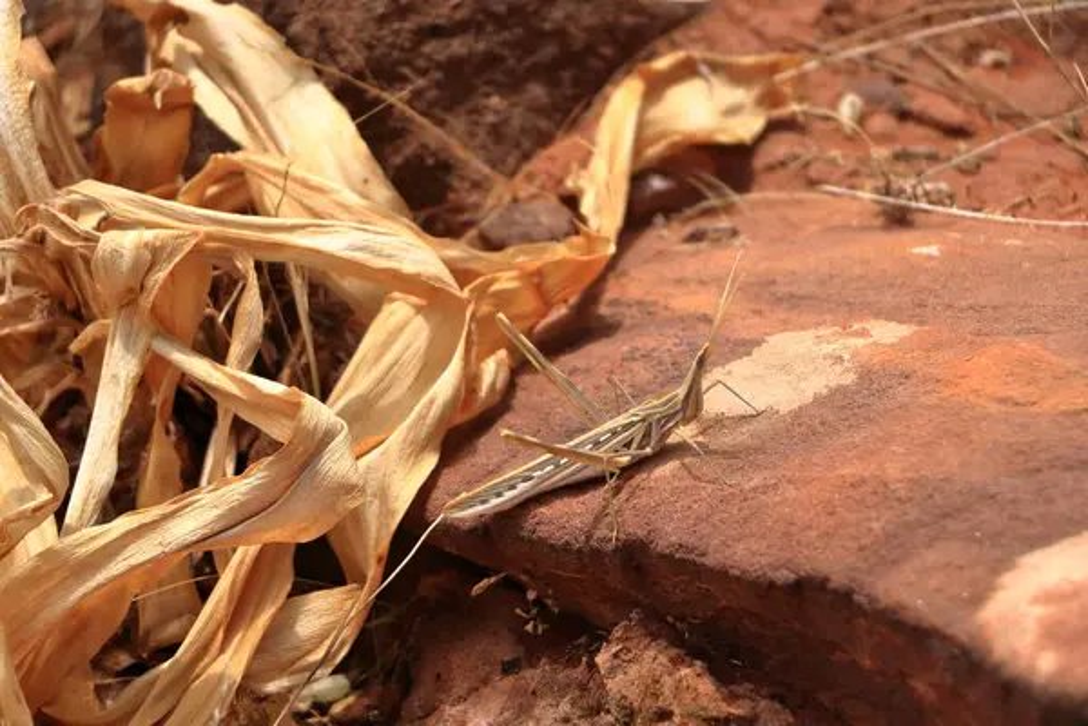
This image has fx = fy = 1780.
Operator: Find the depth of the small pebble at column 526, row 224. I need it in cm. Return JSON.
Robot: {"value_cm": 39.2}
